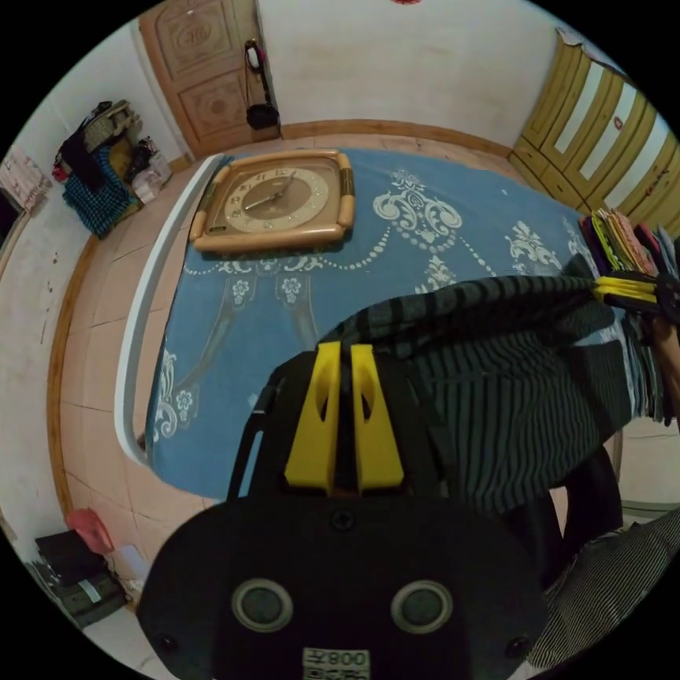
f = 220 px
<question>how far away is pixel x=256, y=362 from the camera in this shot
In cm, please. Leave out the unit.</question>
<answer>42.0</answer>
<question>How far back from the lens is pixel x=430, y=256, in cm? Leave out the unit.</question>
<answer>49.9</answer>
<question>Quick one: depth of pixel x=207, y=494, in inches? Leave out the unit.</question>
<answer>13.1</answer>
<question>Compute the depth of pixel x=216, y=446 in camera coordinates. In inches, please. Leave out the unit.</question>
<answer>14.4</answer>
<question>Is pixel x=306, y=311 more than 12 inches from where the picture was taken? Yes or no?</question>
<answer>yes</answer>
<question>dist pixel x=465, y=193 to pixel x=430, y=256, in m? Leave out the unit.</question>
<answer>0.357</answer>
